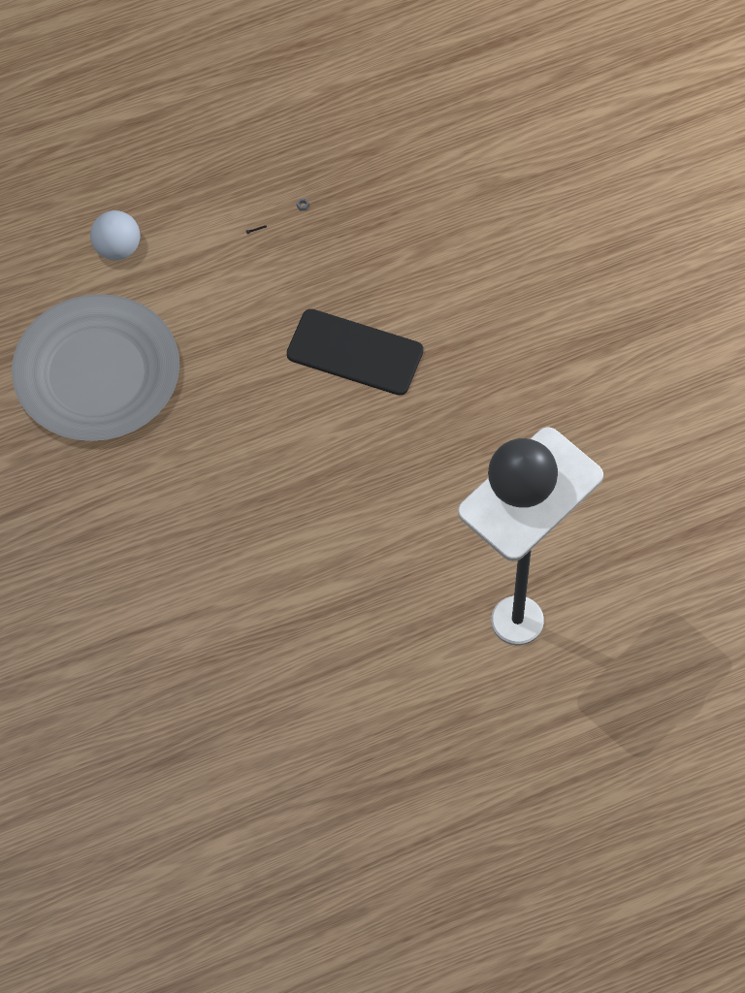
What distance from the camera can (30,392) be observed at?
2.957 metres

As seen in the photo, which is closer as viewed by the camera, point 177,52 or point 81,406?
point 81,406

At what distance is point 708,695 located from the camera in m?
2.804

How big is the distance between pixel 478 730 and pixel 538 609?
0.151m

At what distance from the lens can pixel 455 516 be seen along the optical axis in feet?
9.513

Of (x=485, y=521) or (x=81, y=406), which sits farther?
(x=81, y=406)

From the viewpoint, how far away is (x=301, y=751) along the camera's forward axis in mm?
2779

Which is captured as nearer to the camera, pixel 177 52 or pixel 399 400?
pixel 399 400

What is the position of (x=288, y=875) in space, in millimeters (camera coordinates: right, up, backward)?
(-86, -389, -2718)

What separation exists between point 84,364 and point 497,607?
1.800 feet

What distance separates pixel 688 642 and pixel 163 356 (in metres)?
0.668

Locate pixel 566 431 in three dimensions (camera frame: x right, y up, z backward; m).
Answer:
(0.216, 0.073, -2.946)

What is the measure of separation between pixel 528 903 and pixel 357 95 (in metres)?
1.012

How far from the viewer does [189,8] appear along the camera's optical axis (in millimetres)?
3207

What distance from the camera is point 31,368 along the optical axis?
297.3 cm

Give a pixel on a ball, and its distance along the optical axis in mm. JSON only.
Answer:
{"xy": [523, 472], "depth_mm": 2501}

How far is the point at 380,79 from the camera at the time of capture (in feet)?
10.363

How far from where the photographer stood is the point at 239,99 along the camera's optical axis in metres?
3.147
